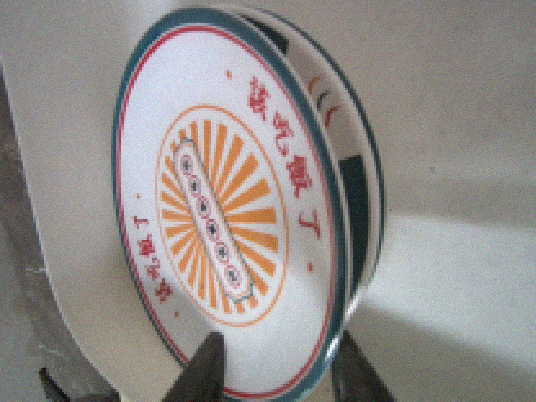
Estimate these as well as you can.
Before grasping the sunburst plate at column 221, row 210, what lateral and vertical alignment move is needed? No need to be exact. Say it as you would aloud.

Three centimetres to the left and two centimetres up.

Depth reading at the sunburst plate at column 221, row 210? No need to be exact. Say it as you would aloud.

Thirteen centimetres.

